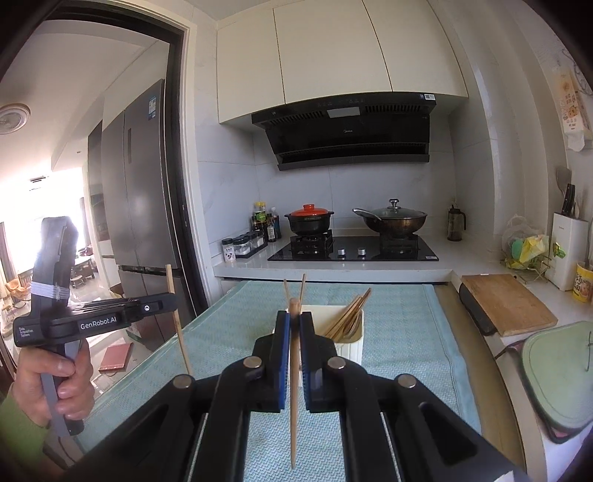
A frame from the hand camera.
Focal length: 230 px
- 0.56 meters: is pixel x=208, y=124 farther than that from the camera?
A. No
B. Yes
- B
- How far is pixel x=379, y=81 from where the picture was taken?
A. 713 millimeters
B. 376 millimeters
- A
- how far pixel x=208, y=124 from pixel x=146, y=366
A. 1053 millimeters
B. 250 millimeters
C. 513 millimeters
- A
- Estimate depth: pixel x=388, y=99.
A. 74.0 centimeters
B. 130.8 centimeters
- A
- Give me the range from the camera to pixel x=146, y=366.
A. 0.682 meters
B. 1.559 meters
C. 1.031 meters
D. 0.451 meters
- D
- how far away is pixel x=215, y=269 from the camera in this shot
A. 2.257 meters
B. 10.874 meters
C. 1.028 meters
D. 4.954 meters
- C
